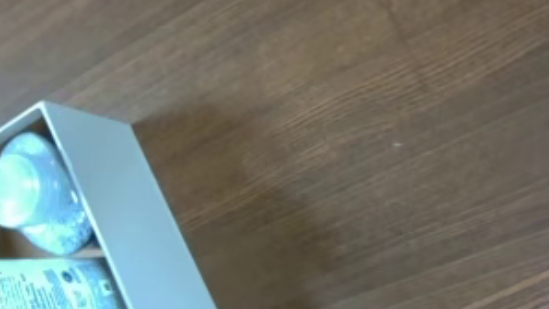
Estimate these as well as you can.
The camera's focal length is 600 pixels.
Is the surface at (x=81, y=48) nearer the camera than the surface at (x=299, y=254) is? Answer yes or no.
No
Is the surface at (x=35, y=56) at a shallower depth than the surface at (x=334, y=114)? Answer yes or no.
No
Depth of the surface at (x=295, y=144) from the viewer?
Approximately 41.3 cm
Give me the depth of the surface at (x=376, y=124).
Approximately 39.8 cm
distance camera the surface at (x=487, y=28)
Approximately 38.3 cm
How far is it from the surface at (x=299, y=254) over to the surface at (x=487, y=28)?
Approximately 19.2 cm
